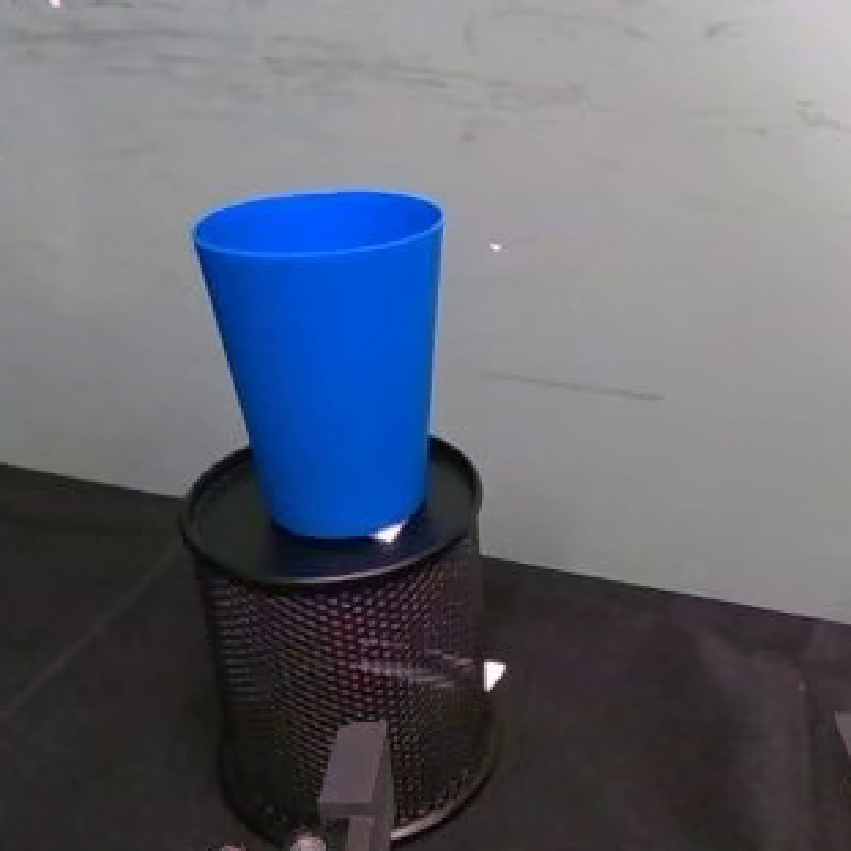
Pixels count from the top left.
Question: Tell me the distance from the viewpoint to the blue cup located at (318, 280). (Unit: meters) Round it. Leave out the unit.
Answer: 0.25

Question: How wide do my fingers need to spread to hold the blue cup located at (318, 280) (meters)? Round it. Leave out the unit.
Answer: 0.05

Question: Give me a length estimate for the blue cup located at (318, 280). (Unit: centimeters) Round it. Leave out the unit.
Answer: 10

